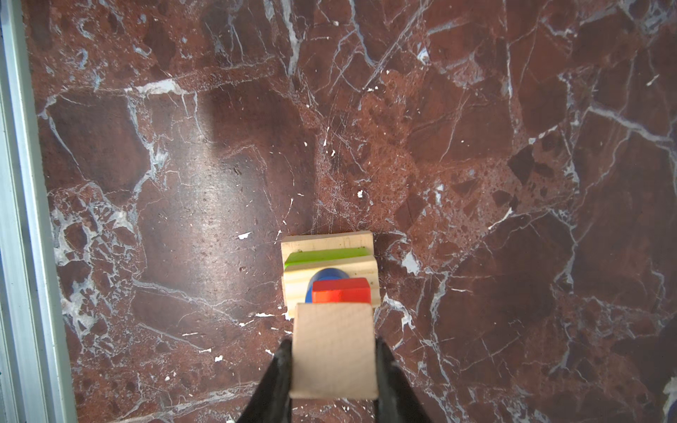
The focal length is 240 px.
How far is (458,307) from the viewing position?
0.753ft

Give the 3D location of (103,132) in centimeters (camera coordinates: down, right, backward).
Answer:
(-6.8, -20.3, -21.3)

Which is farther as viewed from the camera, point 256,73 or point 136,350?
point 136,350

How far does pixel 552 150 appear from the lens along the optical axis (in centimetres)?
21.5

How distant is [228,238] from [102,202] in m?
0.119

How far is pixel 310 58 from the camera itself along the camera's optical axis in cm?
20.7

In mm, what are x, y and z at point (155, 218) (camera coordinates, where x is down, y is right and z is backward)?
(5, -161, -221)

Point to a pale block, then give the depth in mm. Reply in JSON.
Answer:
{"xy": [334, 348], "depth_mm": 84}

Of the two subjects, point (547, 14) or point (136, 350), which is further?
point (136, 350)

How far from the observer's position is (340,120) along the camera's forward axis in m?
0.212

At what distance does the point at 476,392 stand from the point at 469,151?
223 mm

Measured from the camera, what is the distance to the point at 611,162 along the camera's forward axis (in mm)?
216

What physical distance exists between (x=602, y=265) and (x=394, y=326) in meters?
0.204

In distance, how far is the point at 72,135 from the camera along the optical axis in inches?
8.41

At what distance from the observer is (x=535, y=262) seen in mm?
225

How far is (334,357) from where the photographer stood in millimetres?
83
